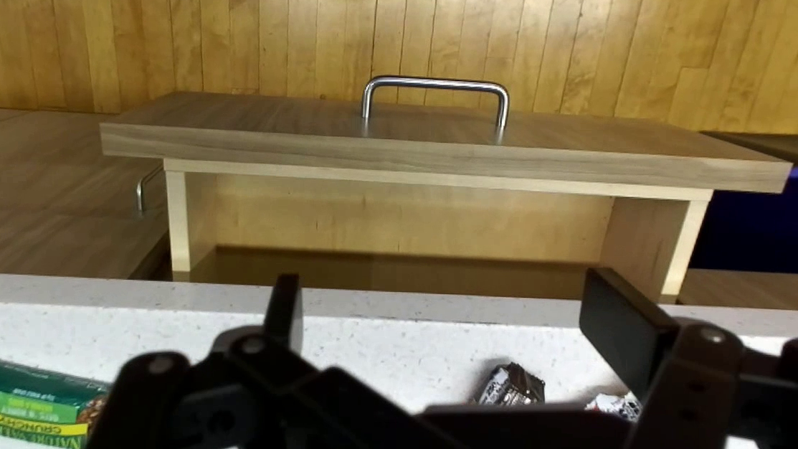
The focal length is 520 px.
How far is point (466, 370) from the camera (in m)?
0.328
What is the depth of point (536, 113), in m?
0.450
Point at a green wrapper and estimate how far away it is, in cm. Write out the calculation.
Location: (16, 399)
Edges: (5, 437), (18, 364)
Span in the image = √((18 - 5)² + (437 - 364)²) = 74 px
True span ≈ 4.3 cm
Distance = focal length · true span / span in the image = 520 · 4.3 / 74 = 30.2 cm
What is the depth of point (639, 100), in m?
1.110
